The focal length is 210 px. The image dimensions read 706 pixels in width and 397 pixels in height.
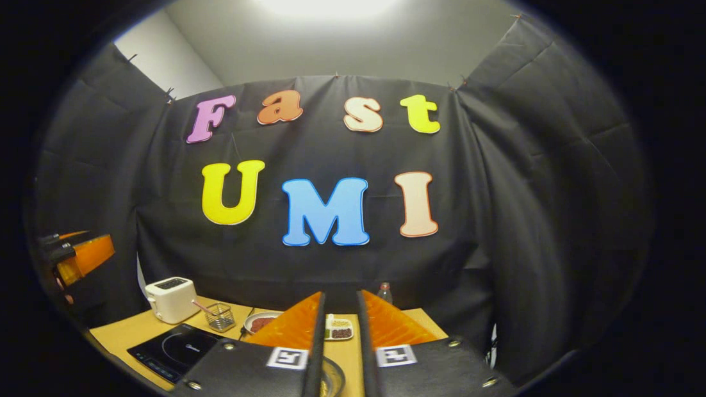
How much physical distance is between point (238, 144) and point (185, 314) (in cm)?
88.4

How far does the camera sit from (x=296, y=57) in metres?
1.820

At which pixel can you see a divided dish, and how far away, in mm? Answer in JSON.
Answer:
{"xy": [339, 328], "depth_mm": 595}

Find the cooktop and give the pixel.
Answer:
[172,350]

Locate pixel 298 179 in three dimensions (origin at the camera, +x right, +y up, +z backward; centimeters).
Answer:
(-21.9, 8.9, -81.5)

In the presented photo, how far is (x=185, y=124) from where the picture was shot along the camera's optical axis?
2.737ft

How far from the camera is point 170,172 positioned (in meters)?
0.760

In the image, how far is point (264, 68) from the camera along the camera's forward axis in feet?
6.351

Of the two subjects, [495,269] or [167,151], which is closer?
[495,269]

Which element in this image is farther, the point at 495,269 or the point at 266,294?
the point at 266,294

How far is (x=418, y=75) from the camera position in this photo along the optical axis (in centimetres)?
192.8

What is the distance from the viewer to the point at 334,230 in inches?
31.46

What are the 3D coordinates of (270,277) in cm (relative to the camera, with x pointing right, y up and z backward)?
(-34.4, -37.9, -75.9)

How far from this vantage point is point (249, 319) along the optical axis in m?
0.572

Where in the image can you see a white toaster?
(171, 298)

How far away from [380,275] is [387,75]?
2394 millimetres

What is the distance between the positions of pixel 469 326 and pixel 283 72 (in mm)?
3175

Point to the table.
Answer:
[117, 335]

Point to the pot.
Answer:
[330,383]

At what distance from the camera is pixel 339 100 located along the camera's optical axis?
2.891 feet

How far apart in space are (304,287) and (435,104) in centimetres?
116.2
